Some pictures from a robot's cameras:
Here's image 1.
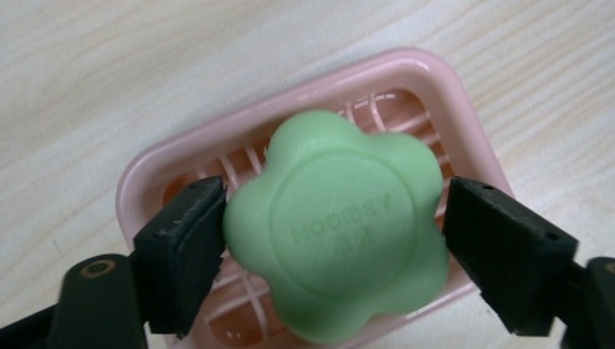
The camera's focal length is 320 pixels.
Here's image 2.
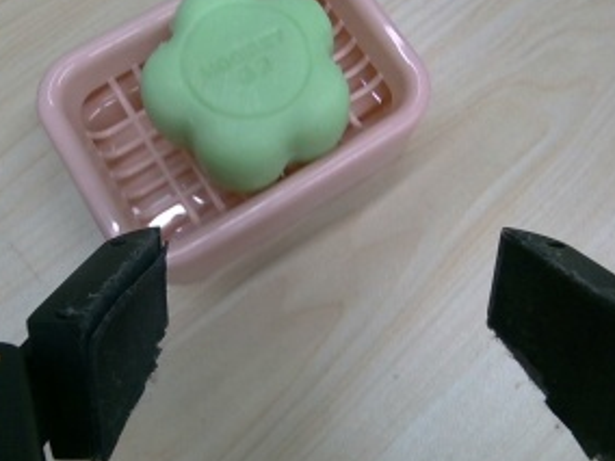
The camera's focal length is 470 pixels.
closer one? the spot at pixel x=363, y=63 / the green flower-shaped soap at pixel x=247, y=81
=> the green flower-shaped soap at pixel x=247, y=81
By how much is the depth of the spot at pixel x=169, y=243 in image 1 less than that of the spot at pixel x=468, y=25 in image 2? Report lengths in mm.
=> 141 mm
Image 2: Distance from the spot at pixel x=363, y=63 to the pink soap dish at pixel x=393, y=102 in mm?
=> 19 mm
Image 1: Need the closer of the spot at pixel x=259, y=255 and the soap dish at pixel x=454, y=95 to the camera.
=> the spot at pixel x=259, y=255
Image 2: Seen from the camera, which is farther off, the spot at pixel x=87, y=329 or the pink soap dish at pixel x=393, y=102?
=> the pink soap dish at pixel x=393, y=102
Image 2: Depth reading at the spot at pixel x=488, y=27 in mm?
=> 206 mm
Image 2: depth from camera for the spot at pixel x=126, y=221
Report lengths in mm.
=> 145 mm
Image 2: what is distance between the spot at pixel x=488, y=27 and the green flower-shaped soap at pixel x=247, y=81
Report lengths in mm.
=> 127 mm
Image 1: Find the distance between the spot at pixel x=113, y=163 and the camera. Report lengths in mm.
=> 132 mm
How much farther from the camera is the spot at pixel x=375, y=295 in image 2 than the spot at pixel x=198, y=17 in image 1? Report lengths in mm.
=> 41 mm
